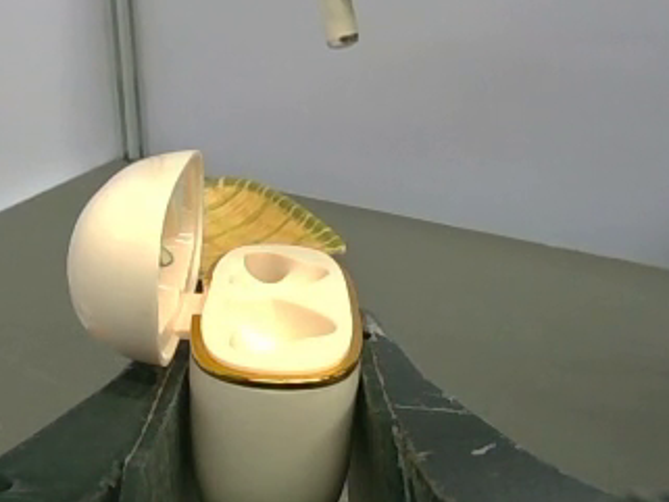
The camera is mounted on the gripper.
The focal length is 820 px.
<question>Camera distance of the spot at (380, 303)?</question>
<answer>0.687 m</answer>
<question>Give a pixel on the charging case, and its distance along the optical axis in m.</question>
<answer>(269, 475), 0.107 m</answer>
